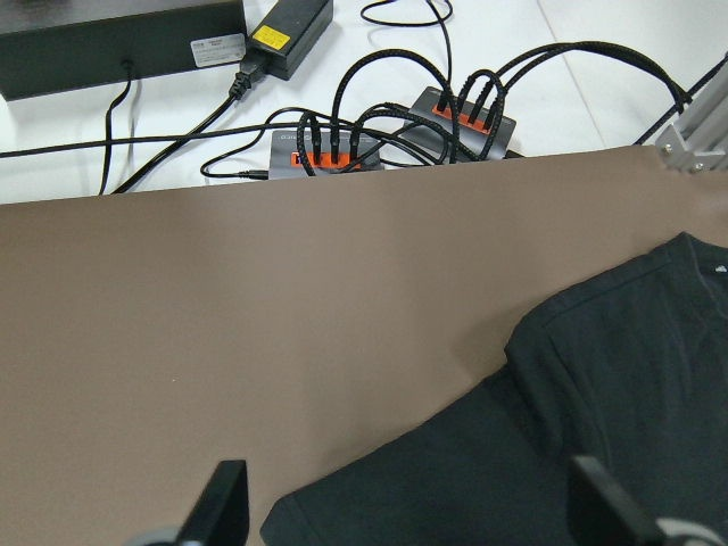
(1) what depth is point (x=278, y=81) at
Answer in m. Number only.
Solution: 0.487
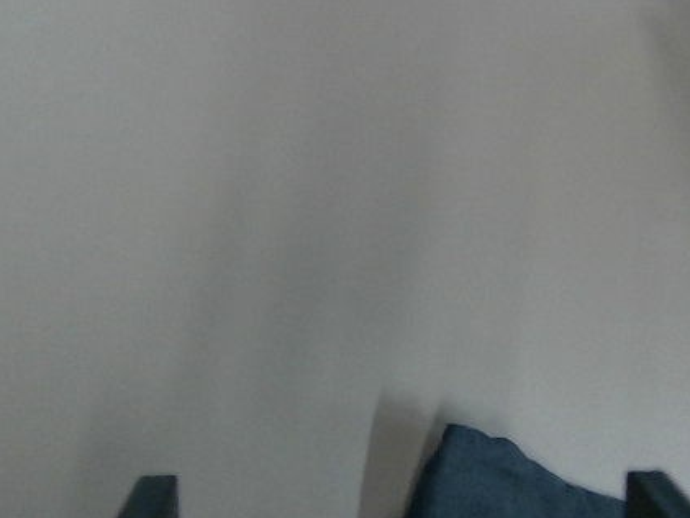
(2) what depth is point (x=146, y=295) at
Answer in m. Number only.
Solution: 0.258
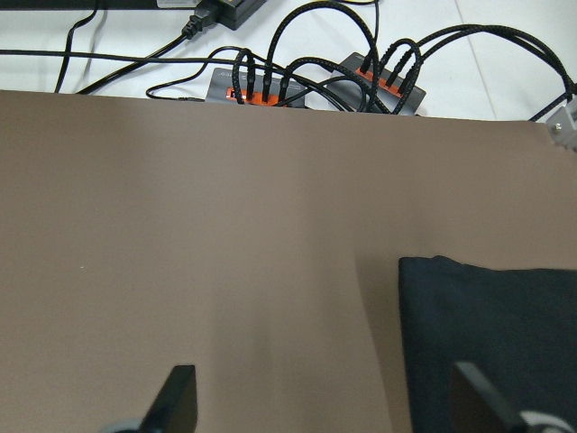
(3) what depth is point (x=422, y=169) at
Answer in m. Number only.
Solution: 0.325
